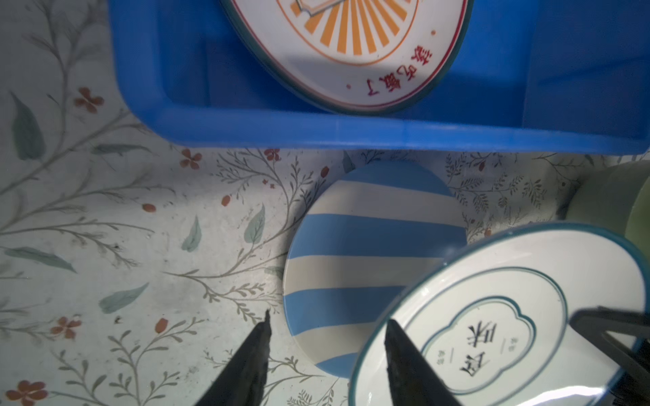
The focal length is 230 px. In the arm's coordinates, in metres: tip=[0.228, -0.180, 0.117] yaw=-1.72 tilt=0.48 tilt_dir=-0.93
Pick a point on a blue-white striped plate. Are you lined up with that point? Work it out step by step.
Blue-white striped plate: pixel (382, 224)
Where the gripper would land: (279, 249)
Error right in the picture ≈ 0.096 m
Error up in the picture ≈ 0.014 m
Picture right, in the arm's axes = (cos(yaw), sin(yaw)) = (cos(-1.72), sin(-1.72)) = (-0.149, -0.989)
Picture up, in the arm's axes = (-sin(yaw), cos(yaw)) = (0.989, -0.149)
Move = error right * picture right + error up * picture up = 0.096 * (-0.149, -0.989) + 0.014 * (0.989, -0.149) = (0.000, -0.097) m
Goal = tip + move = (0.228, -0.180) + (0.000, -0.097) = (0.228, -0.277) m
Distance to move = sqrt(0.000^2 + (-0.097)^2) = 0.097 m
Lined up (within 0.02 m)? 0.097 >= 0.02, so no
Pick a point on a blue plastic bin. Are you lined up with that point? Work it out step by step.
Blue plastic bin: pixel (545, 85)
Where the gripper would land: (279, 249)
Error right in the picture ≈ 0.286 m
Error up in the picture ≈ 0.148 m
Picture right, in the arm's axes = (cos(yaw), sin(yaw)) = (cos(-1.72), sin(-1.72)) = (-0.149, -0.989)
Picture up, in the arm's axes = (-sin(yaw), cos(yaw)) = (0.989, -0.149)
Move = error right * picture right + error up * picture up = 0.286 * (-0.149, -0.989) + 0.148 * (0.989, -0.149) = (0.104, -0.305) m
Goal = tip + move = (0.228, -0.180) + (0.104, -0.305) = (0.332, -0.485) m
Distance to move = sqrt(0.104^2 + (-0.305)^2) = 0.322 m
Lined up (within 0.02 m)? 0.322 >= 0.02, so no
